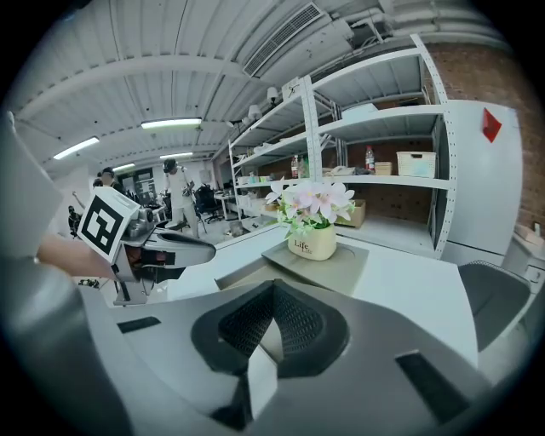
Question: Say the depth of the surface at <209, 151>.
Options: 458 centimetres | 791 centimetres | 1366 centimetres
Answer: 458 centimetres

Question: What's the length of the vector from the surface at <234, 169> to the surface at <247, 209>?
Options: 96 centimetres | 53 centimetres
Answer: 96 centimetres

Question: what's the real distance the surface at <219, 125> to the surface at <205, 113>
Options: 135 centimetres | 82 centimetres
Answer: 82 centimetres

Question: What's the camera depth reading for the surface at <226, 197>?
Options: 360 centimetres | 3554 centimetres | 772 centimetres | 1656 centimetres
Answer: 360 centimetres

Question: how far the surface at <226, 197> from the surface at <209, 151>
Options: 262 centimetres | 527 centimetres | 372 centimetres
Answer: 262 centimetres

